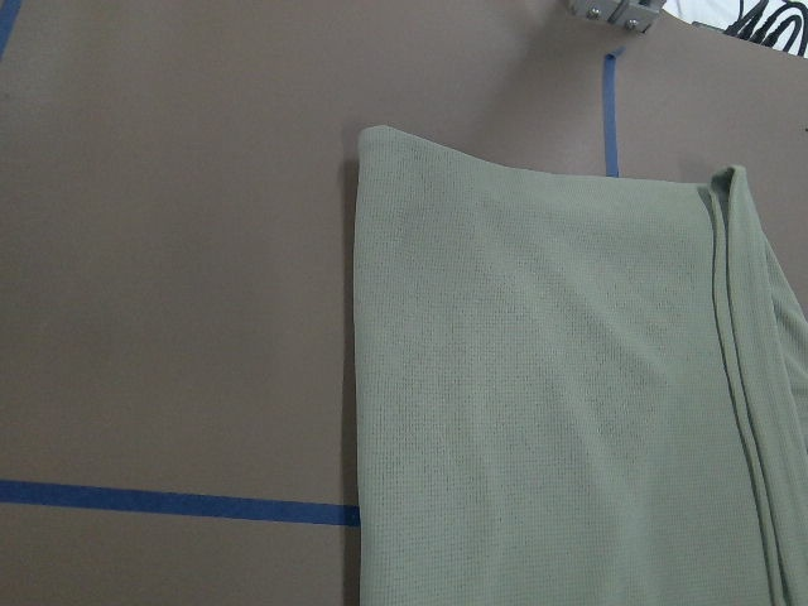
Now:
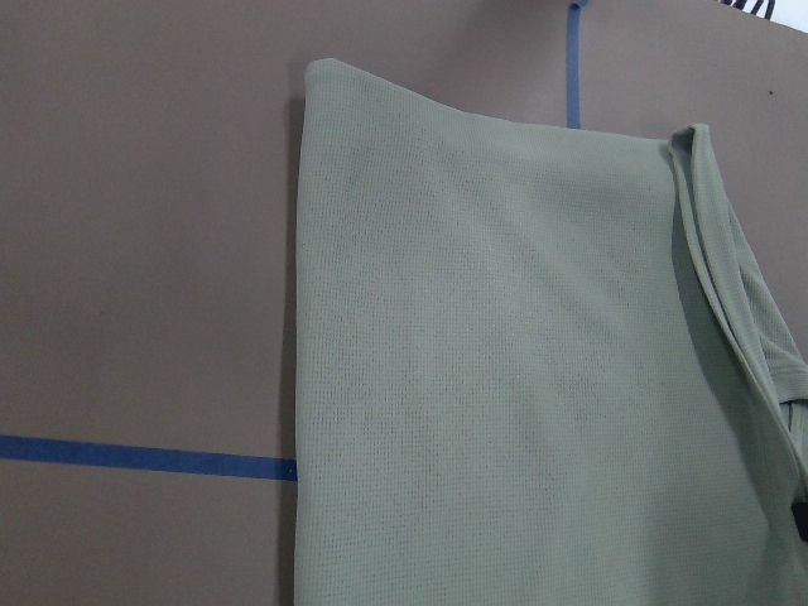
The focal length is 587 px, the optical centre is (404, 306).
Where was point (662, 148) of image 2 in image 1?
[700, 191]
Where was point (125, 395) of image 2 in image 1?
[203, 448]
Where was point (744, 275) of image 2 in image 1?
[782, 313]
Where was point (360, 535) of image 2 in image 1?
[420, 579]
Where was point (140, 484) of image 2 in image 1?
[219, 531]
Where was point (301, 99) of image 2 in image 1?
[354, 162]
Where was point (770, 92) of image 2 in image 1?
[806, 130]
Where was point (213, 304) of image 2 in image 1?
[280, 360]
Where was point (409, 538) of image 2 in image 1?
[466, 581]
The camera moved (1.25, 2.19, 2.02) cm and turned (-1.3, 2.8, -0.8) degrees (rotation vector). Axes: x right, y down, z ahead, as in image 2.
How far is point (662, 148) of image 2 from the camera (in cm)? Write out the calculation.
In image 1: (700, 191)
Lens distortion: small
Corrected for the turn = (700, 191) rotated by (1.3, -2.8, 0.8) degrees = (668, 184)
Shift in y = 184 − 148 = 36 px
Pixels from centre = 184 − 306 = -122 px
Depth = (focal length × move down − pixels from centre × move ahead) / shift = (587 × 2.19 − (-122) × 2.02) / 36 = (1285.53 − (-246.44)) / 36 = 1531.97 / 36 = 42.6 cm
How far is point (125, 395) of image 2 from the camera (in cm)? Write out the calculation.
In image 1: (203, 448)
Lens distortion: small
Corrected for the turn = (203, 448) rotated by (1.3, -2.8, 0.8) degrees = (170, 433)
Shift in x = 170 − 125 = 45 px
Pixels from centre = 170 − 404 = -234 px
Depth = (focal length × move right − pixels from centre × move ahead) / shift = (587 × 1.25 − (-234) × 2.02) / 45 = (733.75 − (-472.68)) / 45 = 1206.43 / 45 = 26.8 cm
